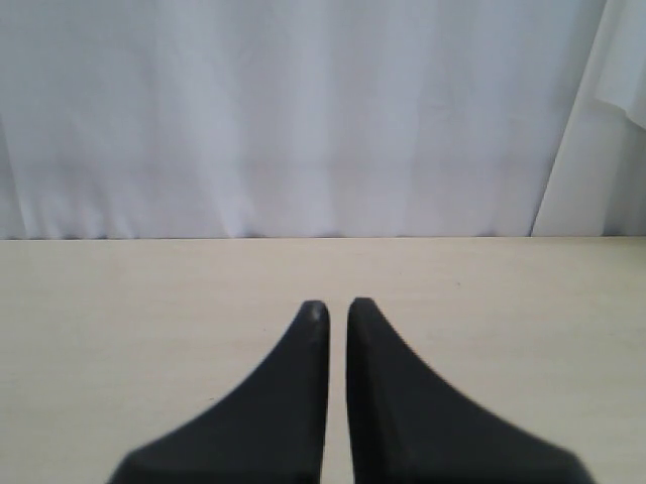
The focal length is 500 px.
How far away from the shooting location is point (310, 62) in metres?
0.631

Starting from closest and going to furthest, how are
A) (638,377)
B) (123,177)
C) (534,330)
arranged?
1. (638,377)
2. (534,330)
3. (123,177)

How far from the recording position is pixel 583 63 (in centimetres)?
65.2

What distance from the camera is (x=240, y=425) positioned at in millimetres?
65

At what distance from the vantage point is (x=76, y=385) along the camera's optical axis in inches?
17.03

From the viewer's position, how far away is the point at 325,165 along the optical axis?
692 millimetres

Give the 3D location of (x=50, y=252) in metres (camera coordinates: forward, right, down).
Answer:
(0.677, -0.366, 0.042)

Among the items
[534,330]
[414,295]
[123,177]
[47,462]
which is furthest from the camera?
[123,177]

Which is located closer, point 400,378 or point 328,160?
point 400,378

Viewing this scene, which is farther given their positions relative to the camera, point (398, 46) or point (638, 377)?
point (398, 46)

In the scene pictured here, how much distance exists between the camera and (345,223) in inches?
28.85

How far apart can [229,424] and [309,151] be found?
0.628 m

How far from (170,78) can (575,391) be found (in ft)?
1.840

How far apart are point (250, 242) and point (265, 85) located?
0.219m

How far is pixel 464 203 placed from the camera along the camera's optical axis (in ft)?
2.394

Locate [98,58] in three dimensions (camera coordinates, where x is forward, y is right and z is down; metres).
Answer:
(0.615, -0.274, -0.199)

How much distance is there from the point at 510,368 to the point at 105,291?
44.3 centimetres

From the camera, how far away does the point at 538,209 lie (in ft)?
2.433

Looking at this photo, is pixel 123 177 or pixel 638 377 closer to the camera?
pixel 638 377

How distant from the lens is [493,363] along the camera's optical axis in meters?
0.469

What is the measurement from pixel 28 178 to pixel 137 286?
0.238 meters

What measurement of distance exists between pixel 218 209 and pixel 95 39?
26.0cm

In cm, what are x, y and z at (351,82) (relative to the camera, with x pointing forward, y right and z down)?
(64.5, 3.8, -18.1)
